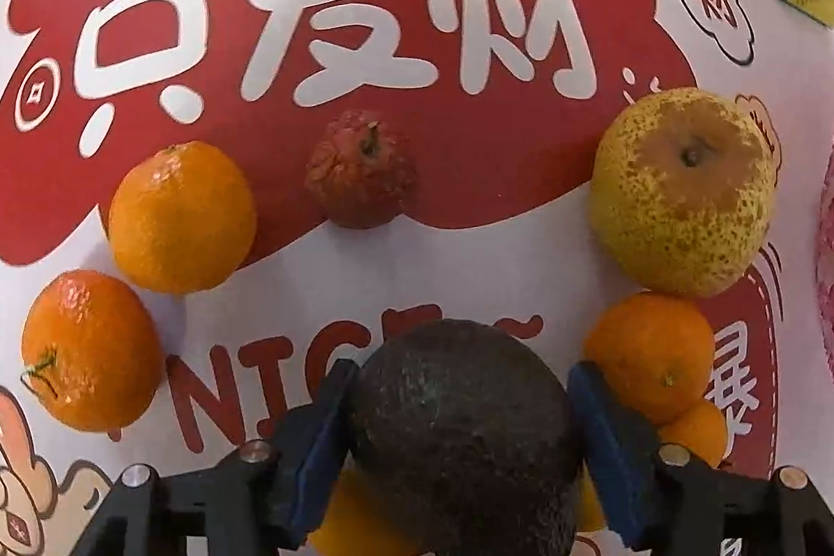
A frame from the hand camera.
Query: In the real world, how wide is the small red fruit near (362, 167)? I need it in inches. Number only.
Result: 1.1
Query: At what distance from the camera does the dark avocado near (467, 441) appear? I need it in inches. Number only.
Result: 3.2
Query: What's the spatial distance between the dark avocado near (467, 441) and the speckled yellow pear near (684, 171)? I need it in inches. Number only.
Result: 3.6
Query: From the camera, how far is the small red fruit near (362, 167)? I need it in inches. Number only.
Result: 4.1
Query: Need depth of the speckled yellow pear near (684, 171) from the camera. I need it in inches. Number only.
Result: 4.3
